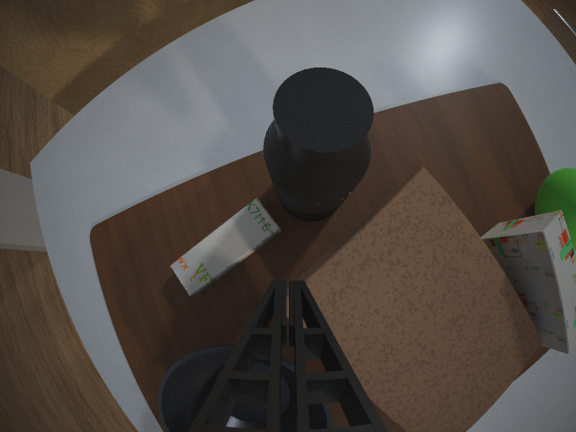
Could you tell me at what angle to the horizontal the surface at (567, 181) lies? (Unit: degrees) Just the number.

61

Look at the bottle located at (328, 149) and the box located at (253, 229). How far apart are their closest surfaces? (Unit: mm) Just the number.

10

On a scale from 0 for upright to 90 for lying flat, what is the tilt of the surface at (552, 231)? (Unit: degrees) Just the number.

89

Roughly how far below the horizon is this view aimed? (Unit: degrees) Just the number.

82

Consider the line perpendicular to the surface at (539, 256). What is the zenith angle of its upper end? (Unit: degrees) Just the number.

90

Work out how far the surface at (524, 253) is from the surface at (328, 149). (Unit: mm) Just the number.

147

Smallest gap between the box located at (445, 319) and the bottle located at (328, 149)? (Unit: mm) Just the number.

15

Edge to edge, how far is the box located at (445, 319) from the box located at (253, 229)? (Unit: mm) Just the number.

29

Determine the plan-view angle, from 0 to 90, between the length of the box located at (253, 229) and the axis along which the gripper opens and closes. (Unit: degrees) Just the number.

37

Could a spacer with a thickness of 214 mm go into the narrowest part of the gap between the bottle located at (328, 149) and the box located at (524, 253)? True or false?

false

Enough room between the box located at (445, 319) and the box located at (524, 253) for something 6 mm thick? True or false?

false

